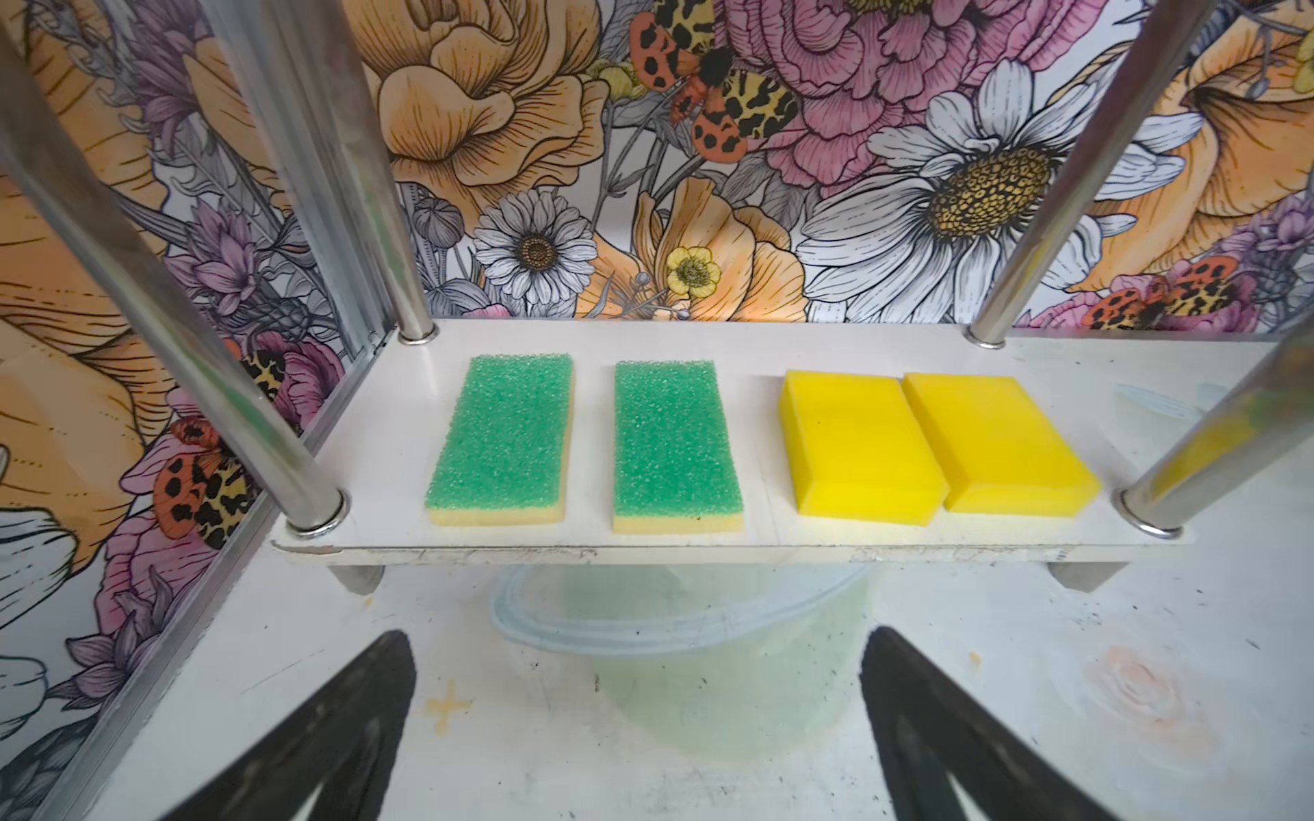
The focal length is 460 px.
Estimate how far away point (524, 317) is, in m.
0.544
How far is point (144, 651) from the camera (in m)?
0.301
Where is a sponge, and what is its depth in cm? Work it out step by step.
Pixel: (499, 474)
Edges: (448, 435), (568, 444)
Span in the image = √((568 - 448)² + (444 - 435)²) = 120 px
Actual span ≈ 6.8 cm
Distance = focal length × actual span / span in the image = 460 × 6.8 / 120 = 26.1 cm
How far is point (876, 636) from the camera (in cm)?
9.2
